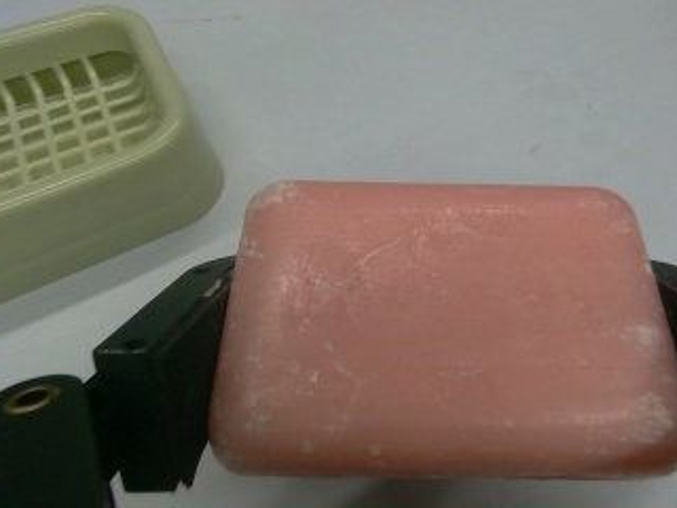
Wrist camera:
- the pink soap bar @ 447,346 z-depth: 64mm
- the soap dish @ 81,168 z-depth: 131mm
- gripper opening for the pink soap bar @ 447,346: 44mm
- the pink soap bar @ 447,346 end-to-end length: 65mm
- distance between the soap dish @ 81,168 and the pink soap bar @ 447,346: 123mm
